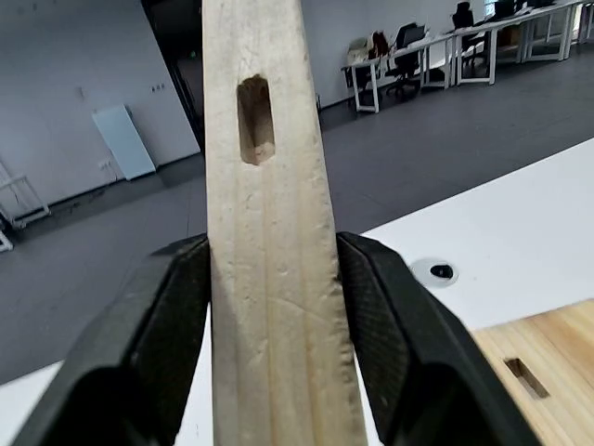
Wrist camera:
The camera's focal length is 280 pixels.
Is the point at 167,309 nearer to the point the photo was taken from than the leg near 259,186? yes
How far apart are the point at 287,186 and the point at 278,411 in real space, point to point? 6 cm
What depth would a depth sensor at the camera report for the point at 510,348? 27 cm
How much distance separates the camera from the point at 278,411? 7 cm
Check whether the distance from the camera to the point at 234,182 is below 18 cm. yes
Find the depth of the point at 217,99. 10 cm
